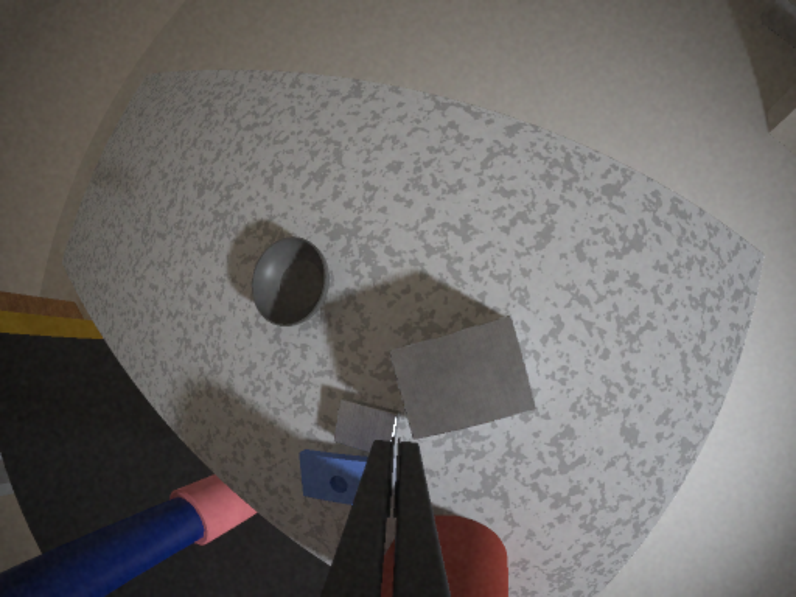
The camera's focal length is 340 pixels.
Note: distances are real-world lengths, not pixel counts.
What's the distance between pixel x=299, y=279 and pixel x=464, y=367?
19.4cm
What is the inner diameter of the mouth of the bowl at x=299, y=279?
8.6cm
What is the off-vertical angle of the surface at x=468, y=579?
0°
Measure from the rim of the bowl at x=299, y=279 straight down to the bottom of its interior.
2.7cm
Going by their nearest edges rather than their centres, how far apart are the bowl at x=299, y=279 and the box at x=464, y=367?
8.2cm
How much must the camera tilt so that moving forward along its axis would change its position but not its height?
73°
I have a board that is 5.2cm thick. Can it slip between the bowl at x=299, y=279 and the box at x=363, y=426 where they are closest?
yes
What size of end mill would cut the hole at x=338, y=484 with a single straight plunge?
2.0cm
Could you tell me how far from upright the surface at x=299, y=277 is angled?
90°
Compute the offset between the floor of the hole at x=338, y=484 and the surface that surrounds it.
1.1cm
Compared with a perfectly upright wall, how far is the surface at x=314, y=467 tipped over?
90°
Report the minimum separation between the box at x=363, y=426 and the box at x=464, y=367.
1.7cm
